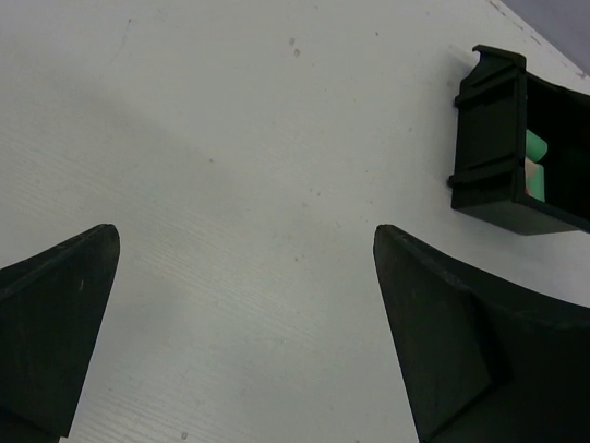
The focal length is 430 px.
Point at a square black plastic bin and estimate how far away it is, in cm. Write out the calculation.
Position in the image: (502, 102)
Edges: (526, 234), (533, 75)
Span in pixels = sqrt((533 - 526)^2 + (234 - 75)^2) = 159 px
True span ≈ 15.4 cm
Depth = focal length * true span / span in pixels = 430 * 15.4 / 159 = 41.6 cm
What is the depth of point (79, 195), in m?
0.284
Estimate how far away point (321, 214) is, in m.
0.353
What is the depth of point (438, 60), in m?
0.452
